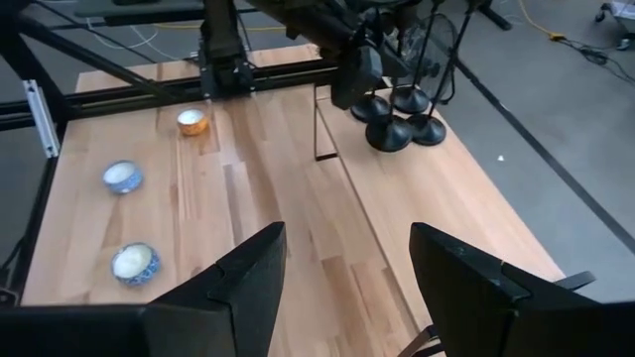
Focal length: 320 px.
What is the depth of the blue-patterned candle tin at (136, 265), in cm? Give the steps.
Actual size ≈ 6.8 cm
Edge pixels: (120, 249), (150, 279)
Size in the image = √((150 − 120)² + (279 − 249)²) = 42 px
Depth = focal length × actual size / size in the image = 320 × 6.8 / 42 = 51.8 cm
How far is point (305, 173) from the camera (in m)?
0.651
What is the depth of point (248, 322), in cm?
6.6
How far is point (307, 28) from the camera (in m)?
0.309
